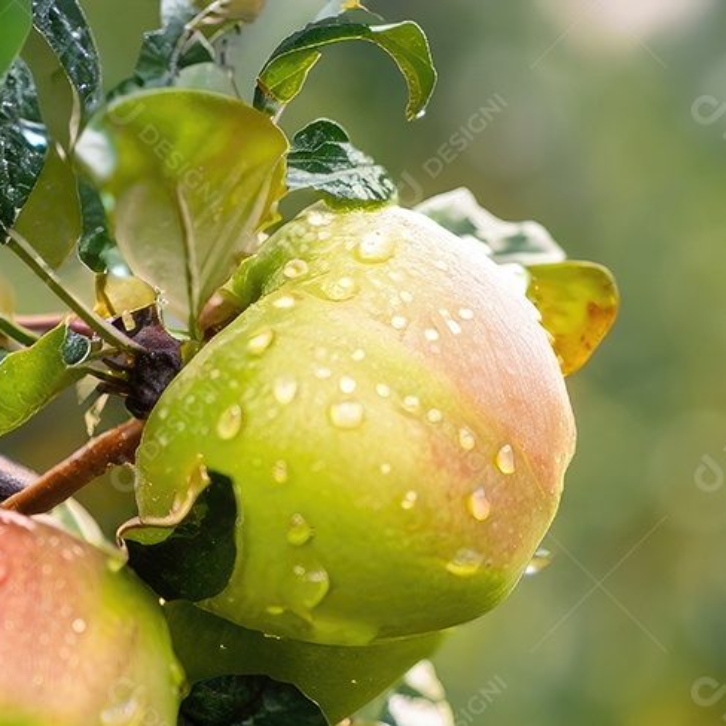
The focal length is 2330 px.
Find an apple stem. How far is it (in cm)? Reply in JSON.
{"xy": [78, 469], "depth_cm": 37.4}
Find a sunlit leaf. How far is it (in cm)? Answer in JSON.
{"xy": [183, 185], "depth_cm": 35.5}
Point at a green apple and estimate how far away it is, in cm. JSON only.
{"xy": [368, 433], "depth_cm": 35.1}
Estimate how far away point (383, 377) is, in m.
0.356
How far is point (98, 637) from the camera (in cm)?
34.7
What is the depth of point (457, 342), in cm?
36.3
